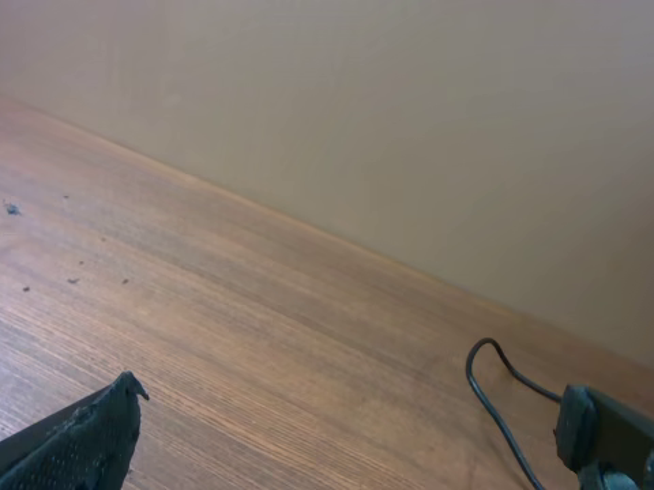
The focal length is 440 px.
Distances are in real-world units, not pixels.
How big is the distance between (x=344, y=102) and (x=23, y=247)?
398mm

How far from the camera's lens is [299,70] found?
59.9 centimetres

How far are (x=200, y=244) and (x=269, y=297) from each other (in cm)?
11.5

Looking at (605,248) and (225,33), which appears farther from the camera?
(225,33)

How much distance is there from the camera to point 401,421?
36.2cm

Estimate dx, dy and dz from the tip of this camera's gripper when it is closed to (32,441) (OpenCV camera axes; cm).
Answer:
(-5.0, -0.5, -2.6)

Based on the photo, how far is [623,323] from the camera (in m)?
0.567

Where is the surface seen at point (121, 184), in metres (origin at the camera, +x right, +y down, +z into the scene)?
(-0.268, -0.080, 0.596)

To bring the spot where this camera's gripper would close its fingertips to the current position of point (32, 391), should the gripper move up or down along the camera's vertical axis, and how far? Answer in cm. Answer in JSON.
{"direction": "down", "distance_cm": 6.0}

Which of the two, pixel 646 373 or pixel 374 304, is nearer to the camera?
pixel 374 304

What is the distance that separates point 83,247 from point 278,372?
0.240m

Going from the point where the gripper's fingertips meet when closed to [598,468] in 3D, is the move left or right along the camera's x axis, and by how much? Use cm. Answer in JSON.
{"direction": "right", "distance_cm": 4.6}

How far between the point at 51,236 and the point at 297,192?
316 millimetres

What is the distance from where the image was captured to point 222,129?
0.662 metres

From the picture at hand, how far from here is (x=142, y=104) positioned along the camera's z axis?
69.0 cm

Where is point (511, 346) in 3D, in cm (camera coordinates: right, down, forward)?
(22.2, 12.2, 51.6)

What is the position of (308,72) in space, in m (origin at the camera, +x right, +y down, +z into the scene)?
(-0.024, -0.232, 0.596)

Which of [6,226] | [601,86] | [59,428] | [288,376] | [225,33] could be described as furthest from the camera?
[225,33]

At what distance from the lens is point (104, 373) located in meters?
0.323

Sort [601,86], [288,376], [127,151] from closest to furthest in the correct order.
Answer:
[288,376], [601,86], [127,151]

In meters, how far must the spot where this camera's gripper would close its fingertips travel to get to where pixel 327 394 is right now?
0.285

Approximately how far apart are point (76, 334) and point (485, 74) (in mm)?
509

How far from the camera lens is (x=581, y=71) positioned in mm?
496

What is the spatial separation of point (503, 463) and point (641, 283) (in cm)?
35.1

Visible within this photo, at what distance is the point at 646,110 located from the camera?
487mm

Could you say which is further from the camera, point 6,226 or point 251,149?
point 251,149

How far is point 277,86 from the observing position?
0.616 m
